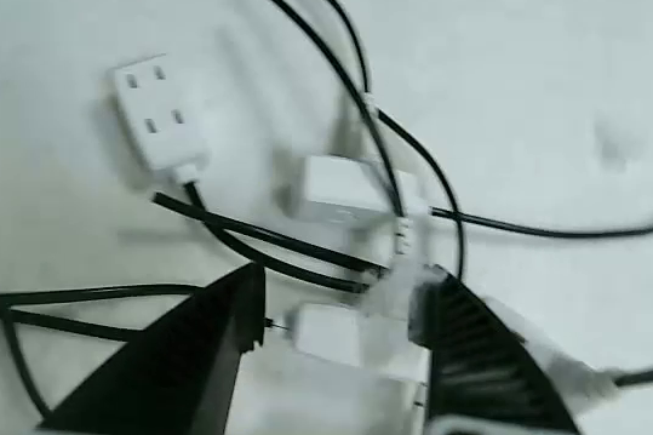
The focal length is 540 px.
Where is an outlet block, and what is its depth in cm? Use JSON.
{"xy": [153, 115], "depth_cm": 22.1}
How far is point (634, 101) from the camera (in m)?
0.265
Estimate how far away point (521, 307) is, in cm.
23.2
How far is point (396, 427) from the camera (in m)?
0.215
